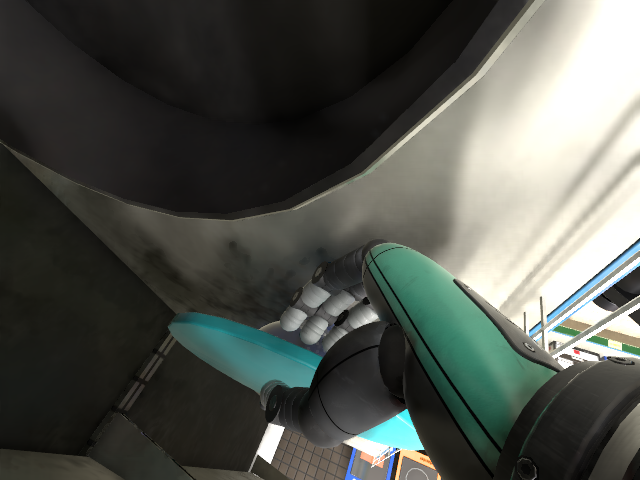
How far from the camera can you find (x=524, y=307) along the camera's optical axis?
18.1 cm

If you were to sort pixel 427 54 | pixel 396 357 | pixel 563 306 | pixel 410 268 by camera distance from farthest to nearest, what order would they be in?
pixel 563 306, pixel 410 268, pixel 396 357, pixel 427 54

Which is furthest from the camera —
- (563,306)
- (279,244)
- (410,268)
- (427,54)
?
(279,244)

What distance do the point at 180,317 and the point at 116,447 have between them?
0.41 metres

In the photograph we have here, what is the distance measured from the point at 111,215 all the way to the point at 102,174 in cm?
23.2

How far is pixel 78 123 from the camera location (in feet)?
0.45

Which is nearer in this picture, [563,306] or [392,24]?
[392,24]

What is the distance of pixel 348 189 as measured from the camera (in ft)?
0.53

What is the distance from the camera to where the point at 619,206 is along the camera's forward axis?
11.6 cm

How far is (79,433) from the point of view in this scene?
453mm

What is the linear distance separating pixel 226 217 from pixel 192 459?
95.4 cm

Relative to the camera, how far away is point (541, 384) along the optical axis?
2.70 inches

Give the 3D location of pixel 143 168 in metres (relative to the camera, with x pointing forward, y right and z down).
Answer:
(0.131, -0.076, -0.031)

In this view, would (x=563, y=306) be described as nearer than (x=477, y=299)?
No

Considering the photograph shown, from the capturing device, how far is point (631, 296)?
17.15 inches

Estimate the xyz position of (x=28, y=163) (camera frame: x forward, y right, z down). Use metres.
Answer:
(0.297, -0.287, -0.075)

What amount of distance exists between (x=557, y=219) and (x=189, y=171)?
0.16 metres

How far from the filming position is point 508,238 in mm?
147

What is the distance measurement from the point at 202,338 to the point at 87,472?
14.17 inches

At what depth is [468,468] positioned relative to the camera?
0.06m

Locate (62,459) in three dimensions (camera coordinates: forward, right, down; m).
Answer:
(0.406, -0.347, 0.296)

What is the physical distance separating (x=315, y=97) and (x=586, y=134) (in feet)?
0.32

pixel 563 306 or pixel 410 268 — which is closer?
pixel 410 268
